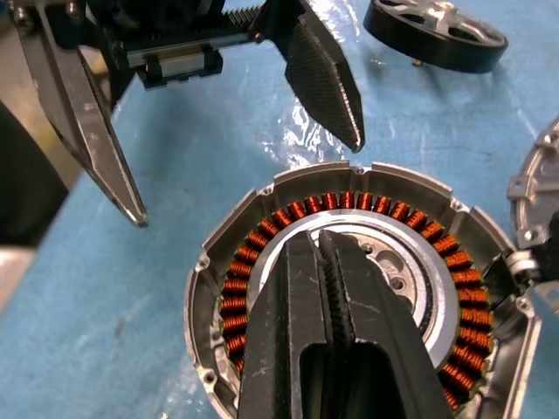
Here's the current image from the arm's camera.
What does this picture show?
A gripper is held over an open motor housing with a ring of copper coils, on a blue surface with other round parts nearby.

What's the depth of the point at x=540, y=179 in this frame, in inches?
4.0in.

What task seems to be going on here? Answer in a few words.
Assembling or disassembling a motor

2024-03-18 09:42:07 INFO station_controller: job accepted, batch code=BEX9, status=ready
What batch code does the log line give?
The batch code is BEX9

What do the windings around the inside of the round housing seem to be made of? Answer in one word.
Copper

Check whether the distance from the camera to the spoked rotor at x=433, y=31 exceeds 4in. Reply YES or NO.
YES.

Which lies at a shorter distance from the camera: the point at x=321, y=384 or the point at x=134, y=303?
The point at x=321, y=384.

